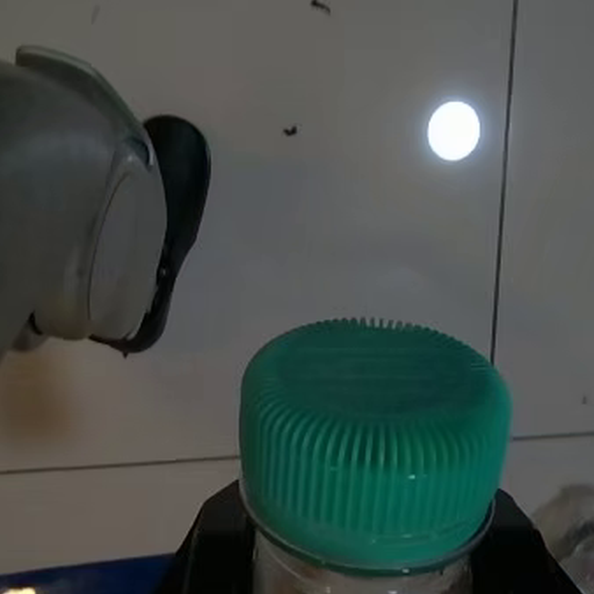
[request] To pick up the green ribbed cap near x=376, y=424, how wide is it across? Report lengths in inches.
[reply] Approx. 1.1 in.
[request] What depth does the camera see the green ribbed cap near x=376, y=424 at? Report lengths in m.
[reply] Approx. 0.066 m.
